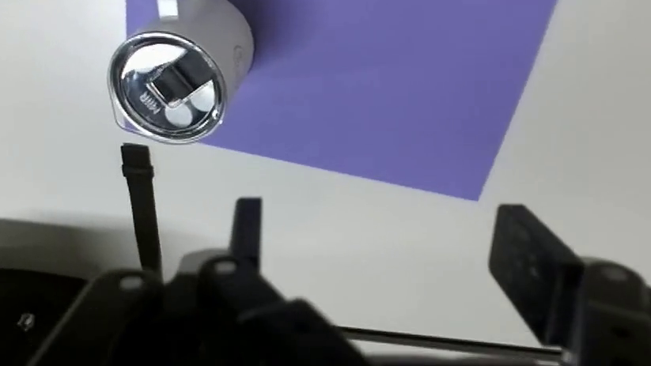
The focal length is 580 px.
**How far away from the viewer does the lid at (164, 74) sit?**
40.4 centimetres.

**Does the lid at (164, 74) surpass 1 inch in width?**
Yes

